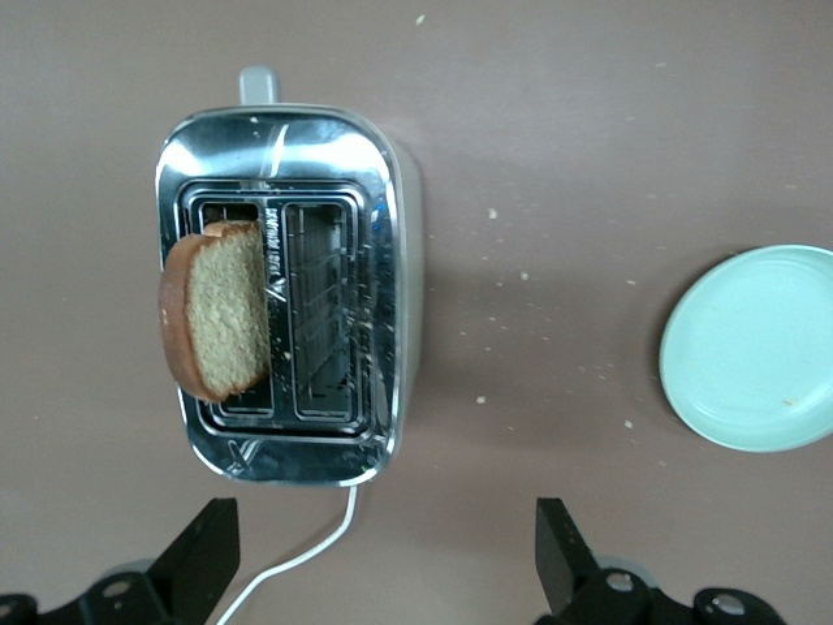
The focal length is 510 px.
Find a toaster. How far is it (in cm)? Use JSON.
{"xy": [328, 185], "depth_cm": 29.4}
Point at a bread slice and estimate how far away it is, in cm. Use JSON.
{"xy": [212, 293], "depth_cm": 29.0}
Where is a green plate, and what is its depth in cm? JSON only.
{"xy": [747, 339], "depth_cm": 47.3}
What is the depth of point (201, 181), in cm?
29.8
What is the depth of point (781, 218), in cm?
45.0
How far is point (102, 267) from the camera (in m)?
0.507
